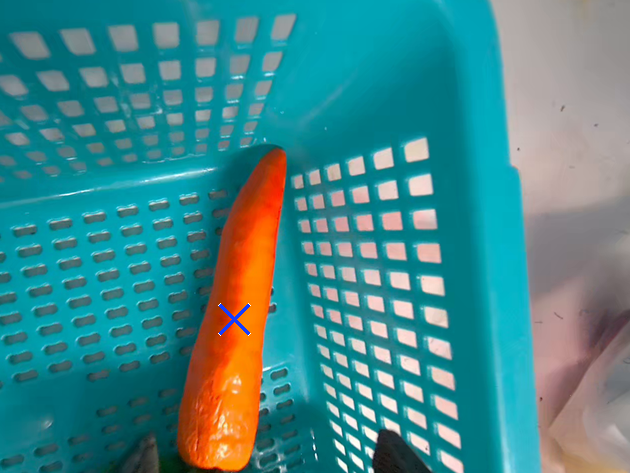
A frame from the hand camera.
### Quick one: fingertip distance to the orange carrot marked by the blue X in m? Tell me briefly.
roughly 0.063 m

